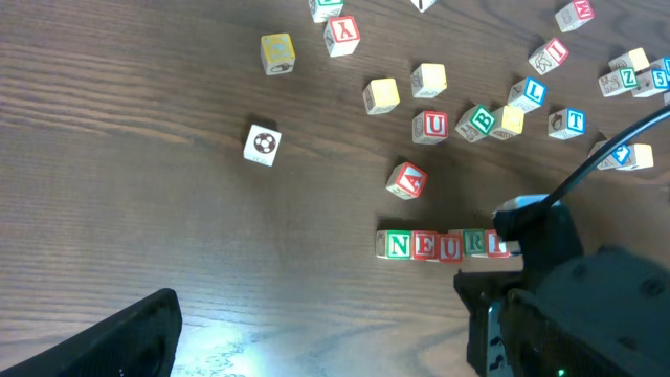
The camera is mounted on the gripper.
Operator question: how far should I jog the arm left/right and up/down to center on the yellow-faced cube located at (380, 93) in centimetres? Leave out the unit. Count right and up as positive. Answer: 4.8, 0.1
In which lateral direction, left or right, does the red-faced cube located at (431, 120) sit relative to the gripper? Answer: right
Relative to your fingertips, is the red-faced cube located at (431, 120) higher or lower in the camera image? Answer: higher
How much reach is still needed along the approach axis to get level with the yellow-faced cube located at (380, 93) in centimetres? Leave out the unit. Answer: 31.5
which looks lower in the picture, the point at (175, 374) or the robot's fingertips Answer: the point at (175, 374)
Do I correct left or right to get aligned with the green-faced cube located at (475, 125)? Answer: right
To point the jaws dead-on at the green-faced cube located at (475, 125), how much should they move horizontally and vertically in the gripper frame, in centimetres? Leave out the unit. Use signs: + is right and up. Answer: 16.4, -3.7
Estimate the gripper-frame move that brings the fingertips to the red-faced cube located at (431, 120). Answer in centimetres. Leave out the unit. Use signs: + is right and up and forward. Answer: 10.8, -2.9, 31.3
